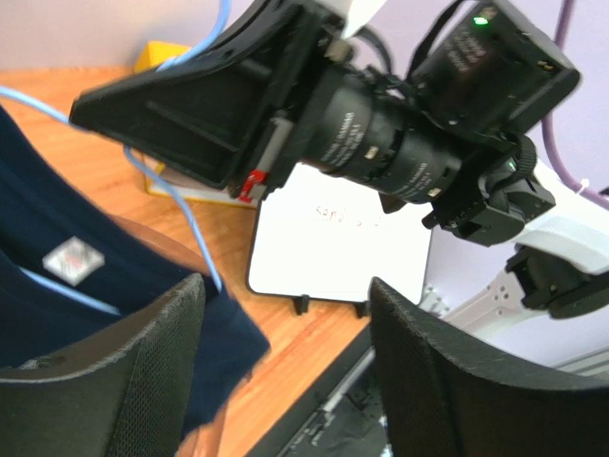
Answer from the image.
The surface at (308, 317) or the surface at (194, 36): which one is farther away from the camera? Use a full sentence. Of the surface at (308, 317) and the surface at (194, 36), the more distant from the viewpoint is the surface at (194, 36).
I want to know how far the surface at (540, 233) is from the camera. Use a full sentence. Along the camera's viewing axis, the surface at (540, 233) is 33.8 cm out.
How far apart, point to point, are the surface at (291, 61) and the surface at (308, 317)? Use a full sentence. A string stretched from the surface at (291, 61) to the surface at (308, 317) would measure 59.2 cm.
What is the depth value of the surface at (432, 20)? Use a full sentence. In camera coordinates, the surface at (432, 20) has a depth of 80.2 cm.
